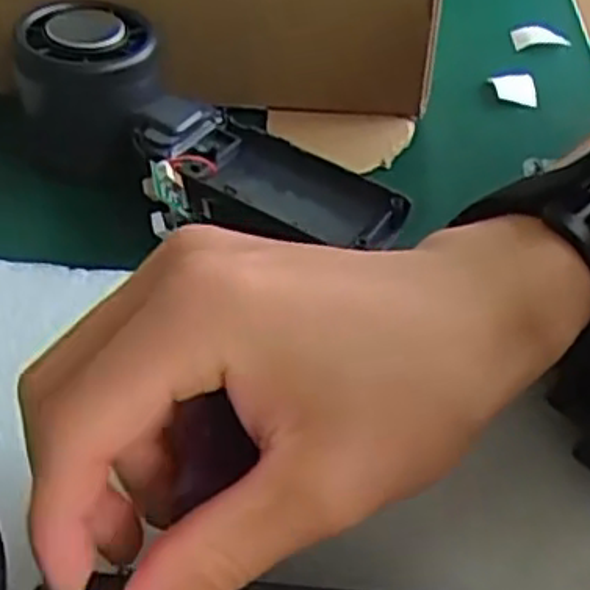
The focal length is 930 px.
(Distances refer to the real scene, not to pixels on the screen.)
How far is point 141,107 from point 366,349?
194 mm

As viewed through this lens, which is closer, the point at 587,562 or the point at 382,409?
the point at 382,409

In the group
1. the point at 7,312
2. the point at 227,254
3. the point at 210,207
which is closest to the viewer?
the point at 227,254

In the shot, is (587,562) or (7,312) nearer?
(587,562)

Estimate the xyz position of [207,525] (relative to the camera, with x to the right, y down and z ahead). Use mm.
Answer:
(-18, 48, 198)

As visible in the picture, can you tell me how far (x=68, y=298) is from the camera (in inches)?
12.41

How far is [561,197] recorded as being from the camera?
252mm

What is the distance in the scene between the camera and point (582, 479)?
0.264 meters

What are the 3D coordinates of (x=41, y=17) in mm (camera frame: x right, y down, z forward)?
(-99, -109, 368)

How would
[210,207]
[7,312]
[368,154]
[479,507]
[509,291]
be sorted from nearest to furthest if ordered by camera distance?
[509,291], [479,507], [7,312], [210,207], [368,154]

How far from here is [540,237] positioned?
0.249 m

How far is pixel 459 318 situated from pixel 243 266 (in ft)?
0.182

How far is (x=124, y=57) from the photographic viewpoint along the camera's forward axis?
35.2cm

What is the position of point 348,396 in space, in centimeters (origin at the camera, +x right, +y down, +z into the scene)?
(1.1, 2.1, 19.5)

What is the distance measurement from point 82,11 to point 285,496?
0.802ft

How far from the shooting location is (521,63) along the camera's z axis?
1.536 feet

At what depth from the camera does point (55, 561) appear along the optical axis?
19.6 centimetres

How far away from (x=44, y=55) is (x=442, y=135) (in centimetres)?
17.5

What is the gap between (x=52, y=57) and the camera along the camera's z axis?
349mm

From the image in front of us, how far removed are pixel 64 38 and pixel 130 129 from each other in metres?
0.041

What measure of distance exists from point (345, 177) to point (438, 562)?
16.3 cm

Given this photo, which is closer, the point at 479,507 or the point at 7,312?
the point at 479,507

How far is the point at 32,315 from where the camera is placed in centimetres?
30.6
